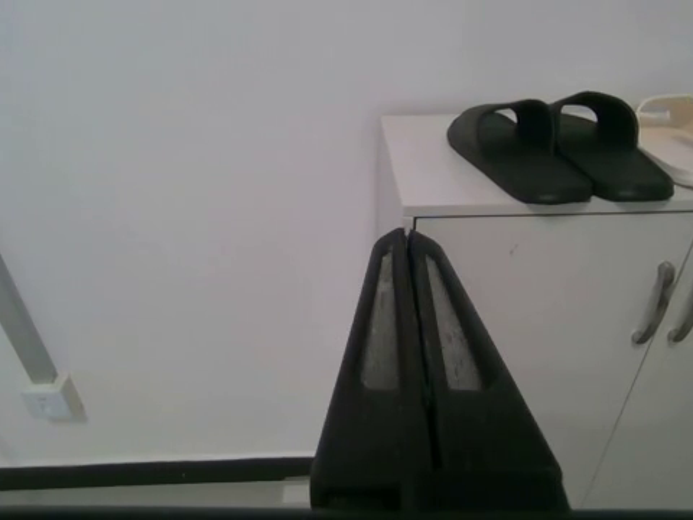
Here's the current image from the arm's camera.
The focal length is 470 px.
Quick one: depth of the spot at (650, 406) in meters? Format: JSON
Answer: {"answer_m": 0.487}
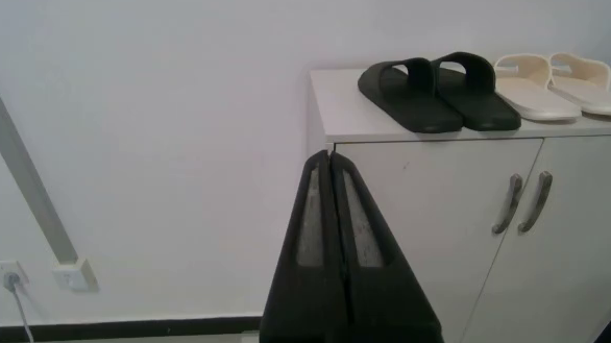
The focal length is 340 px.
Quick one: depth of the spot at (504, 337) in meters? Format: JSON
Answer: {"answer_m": 0.591}
